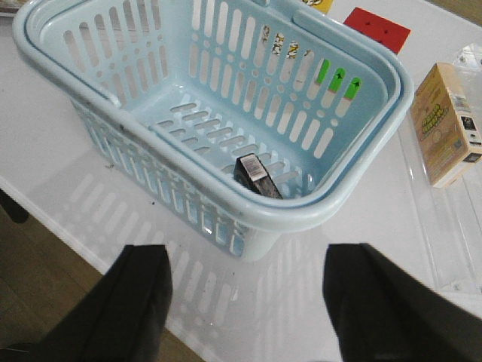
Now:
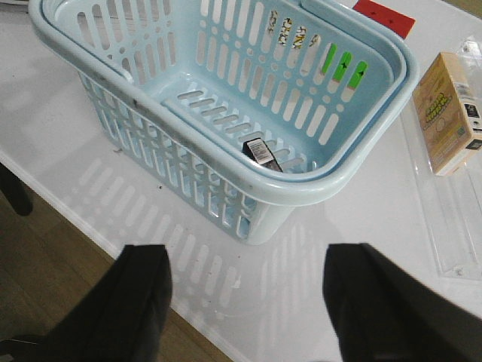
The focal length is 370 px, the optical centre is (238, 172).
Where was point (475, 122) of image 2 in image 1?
[472, 135]
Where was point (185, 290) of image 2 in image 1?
[179, 309]
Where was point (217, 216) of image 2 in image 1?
[210, 232]
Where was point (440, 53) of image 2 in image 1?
[436, 64]
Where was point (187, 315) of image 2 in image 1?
[181, 334]
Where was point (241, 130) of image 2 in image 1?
[235, 143]
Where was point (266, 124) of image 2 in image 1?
[260, 137]
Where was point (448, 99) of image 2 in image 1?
[444, 111]
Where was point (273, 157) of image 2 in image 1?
[266, 173]
